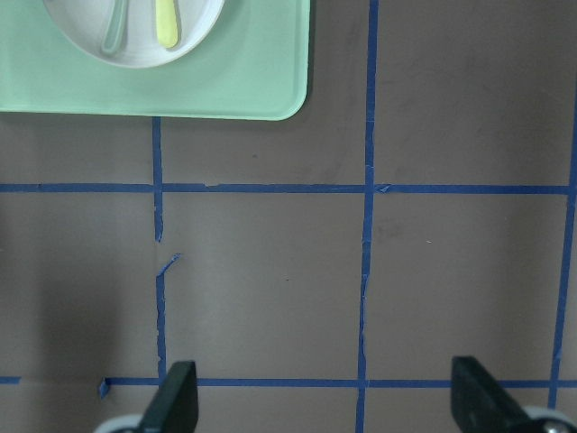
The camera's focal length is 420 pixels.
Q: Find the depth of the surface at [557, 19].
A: About 46.1 centimeters.
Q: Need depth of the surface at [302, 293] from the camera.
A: About 50.3 centimeters.
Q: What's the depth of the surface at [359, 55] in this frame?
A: About 46.6 centimeters.
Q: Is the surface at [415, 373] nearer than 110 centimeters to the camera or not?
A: Yes.
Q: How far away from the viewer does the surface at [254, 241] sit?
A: About 49.4 centimeters.
